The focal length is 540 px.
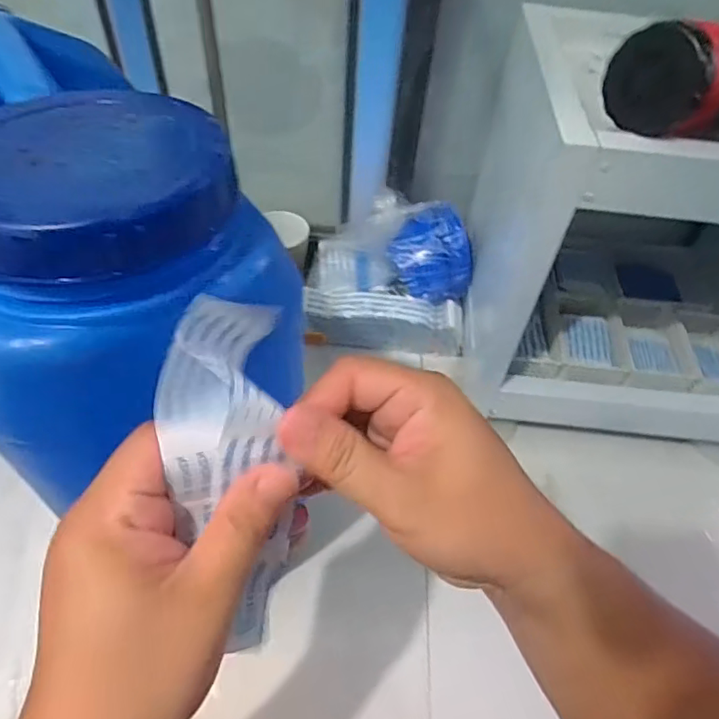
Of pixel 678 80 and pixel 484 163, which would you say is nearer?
pixel 678 80

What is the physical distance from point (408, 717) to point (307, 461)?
0.368 metres

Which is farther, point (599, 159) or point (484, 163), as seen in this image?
point (484, 163)

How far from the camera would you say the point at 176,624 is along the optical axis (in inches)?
7.67

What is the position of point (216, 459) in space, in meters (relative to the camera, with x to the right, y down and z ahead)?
(-0.058, 0.041, 0.220)

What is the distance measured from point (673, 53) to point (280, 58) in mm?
409

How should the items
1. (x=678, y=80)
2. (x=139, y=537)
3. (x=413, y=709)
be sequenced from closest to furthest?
(x=139, y=537) < (x=678, y=80) < (x=413, y=709)

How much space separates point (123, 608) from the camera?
0.623 feet

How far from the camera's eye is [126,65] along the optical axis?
0.612 meters

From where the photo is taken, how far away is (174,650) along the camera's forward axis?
0.193m

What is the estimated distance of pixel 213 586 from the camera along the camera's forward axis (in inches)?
8.01

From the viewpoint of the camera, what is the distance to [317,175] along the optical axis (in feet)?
2.322

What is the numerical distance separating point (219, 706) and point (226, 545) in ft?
1.127

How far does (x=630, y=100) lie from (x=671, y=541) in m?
0.454

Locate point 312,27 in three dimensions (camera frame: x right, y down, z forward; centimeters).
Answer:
(-5.1, -35.8, 58.2)

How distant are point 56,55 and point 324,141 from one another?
0.376 m

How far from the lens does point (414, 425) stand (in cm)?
23.3

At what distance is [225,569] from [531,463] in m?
0.490

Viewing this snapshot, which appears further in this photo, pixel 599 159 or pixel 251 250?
pixel 599 159

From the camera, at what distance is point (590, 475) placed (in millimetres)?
627

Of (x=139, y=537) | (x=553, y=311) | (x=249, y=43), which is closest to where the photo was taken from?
(x=139, y=537)

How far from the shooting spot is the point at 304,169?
2.308 feet

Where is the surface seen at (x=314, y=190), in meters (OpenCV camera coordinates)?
(-0.060, -0.226, 0.722)
